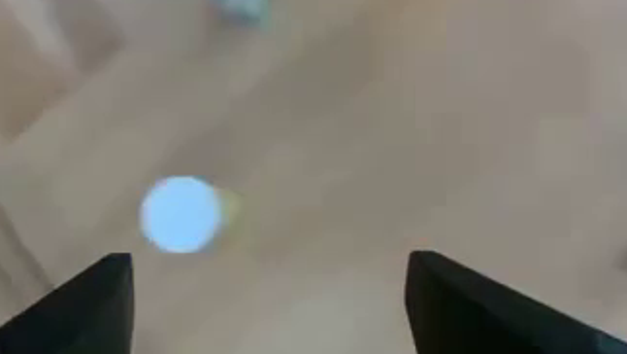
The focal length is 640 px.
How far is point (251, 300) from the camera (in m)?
0.273
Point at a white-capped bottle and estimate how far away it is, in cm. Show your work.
Pixel: (181, 214)
Opposite edges: (146, 197), (218, 232)
Size in pixels = sqrt((218 - 146)^2 + (232 - 197)^2) = 80 px
True size: about 2.7 cm
Distance = focal length * true size / size in pixels = 640 * 2.7 / 80 = 21.6 cm
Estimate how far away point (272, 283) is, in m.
0.272
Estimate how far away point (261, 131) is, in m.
0.273
